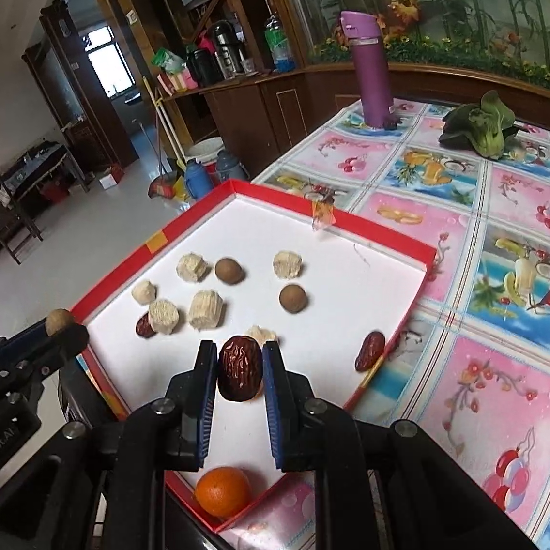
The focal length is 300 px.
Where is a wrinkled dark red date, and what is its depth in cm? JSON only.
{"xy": [239, 374], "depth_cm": 10.6}
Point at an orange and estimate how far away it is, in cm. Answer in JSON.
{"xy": [222, 490], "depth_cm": 13.3}
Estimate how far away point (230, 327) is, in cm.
24.4
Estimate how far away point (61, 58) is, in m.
2.315
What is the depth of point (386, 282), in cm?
23.0
